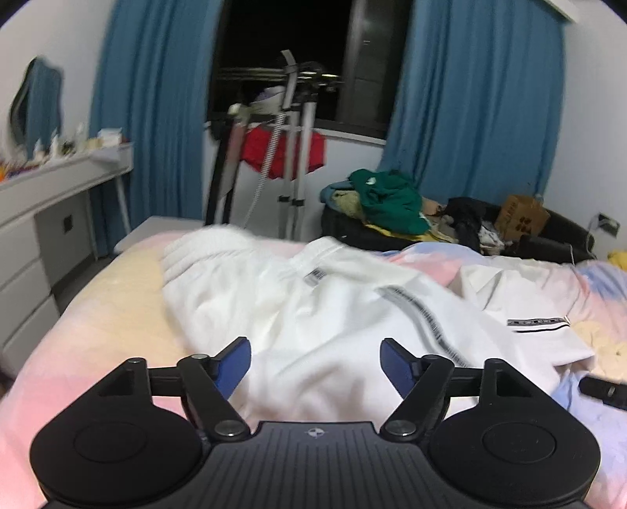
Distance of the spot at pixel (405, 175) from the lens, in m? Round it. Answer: Depth: 1.6 m.
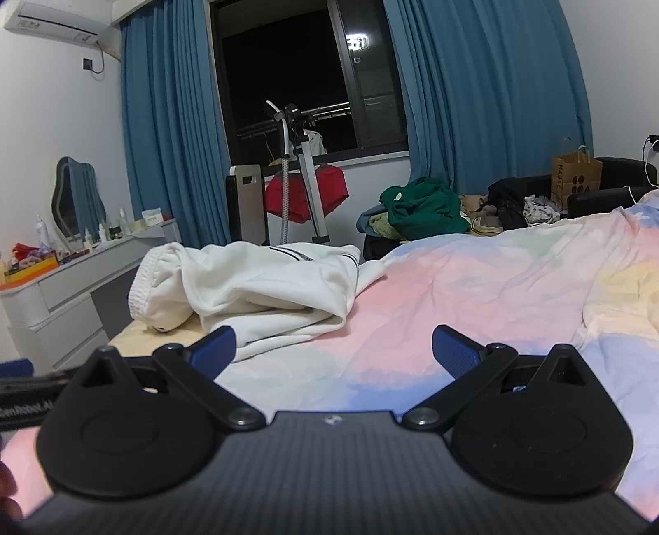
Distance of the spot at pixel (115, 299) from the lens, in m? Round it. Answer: Depth: 1.6 m.
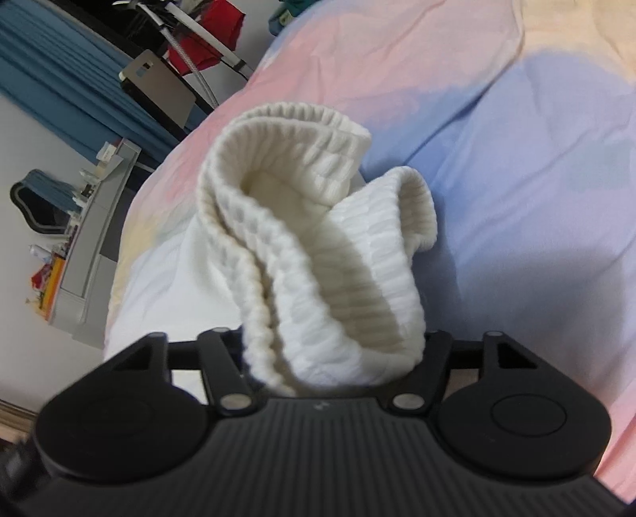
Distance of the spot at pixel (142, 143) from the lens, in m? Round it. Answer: Depth: 1.7 m.
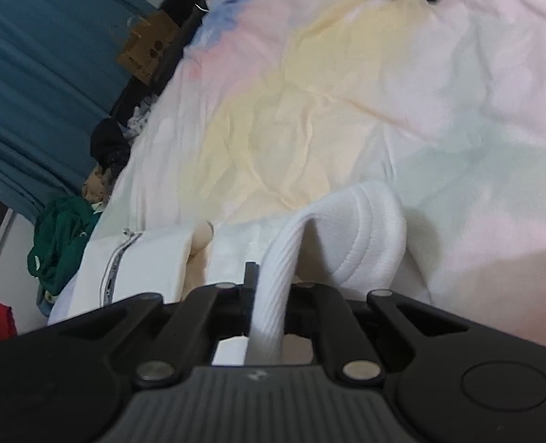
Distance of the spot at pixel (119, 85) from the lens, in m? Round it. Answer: Depth: 1.6 m.
